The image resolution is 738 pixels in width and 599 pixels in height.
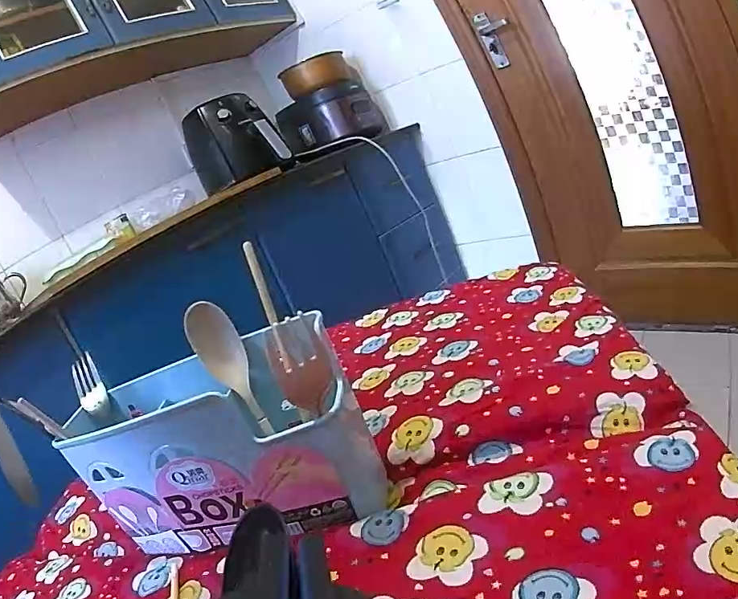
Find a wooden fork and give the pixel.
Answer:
(297,363)

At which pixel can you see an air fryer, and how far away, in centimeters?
(230,138), 128.5 centimeters

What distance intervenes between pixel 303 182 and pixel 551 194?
754 millimetres

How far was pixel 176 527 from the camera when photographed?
0.272m

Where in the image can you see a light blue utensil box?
(222,443)

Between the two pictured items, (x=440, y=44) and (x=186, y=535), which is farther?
(x=440, y=44)

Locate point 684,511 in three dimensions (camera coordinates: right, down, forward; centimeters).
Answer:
(15.1, 8.4, 17.9)

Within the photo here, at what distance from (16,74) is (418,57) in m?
1.139

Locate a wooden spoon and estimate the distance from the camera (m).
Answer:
(217, 348), 0.284 m

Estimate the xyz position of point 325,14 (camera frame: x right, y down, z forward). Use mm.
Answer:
(-100, -1023, 1530)

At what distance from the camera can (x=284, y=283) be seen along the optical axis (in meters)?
1.132

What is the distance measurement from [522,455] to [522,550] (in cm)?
8.5

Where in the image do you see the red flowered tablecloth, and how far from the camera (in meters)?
(567,508), 0.210 meters

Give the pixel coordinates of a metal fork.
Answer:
[88, 379]

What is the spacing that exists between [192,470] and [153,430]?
0.104ft

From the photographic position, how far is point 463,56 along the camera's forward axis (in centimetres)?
137.0

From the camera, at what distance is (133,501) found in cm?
26.5

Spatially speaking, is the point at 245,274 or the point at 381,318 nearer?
the point at 381,318

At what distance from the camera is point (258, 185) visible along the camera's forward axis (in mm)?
1078

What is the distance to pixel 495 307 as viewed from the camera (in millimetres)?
471

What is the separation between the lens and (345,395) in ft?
0.880

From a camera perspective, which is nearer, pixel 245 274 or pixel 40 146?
pixel 245 274

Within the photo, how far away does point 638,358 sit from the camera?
305mm
